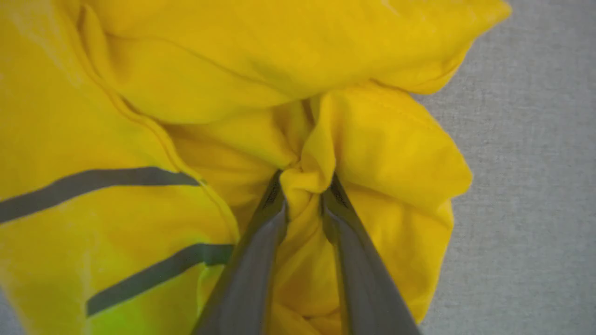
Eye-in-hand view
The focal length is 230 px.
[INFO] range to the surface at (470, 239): 0.107m
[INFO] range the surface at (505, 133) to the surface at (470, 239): 0.053m
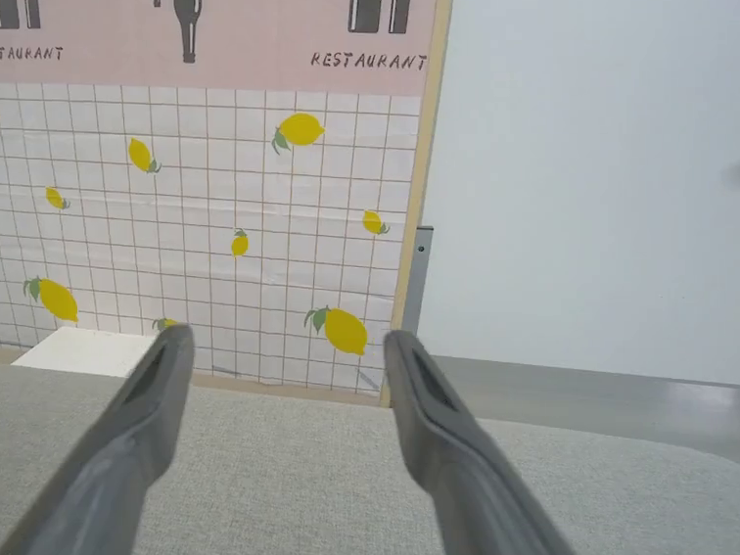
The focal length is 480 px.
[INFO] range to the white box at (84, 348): 0.825m
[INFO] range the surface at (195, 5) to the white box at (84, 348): 0.626m
